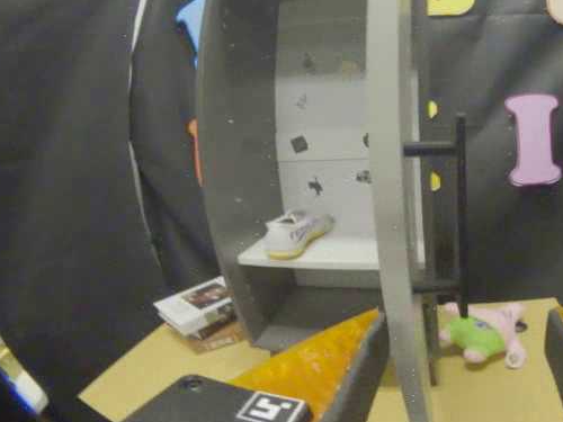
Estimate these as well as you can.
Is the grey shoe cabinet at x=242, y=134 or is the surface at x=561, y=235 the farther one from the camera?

The surface at x=561, y=235

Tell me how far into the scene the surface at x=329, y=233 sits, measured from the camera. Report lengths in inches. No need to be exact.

31 inches

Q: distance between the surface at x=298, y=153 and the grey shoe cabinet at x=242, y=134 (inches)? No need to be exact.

7 inches

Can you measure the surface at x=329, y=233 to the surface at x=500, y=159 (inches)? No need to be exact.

23 inches

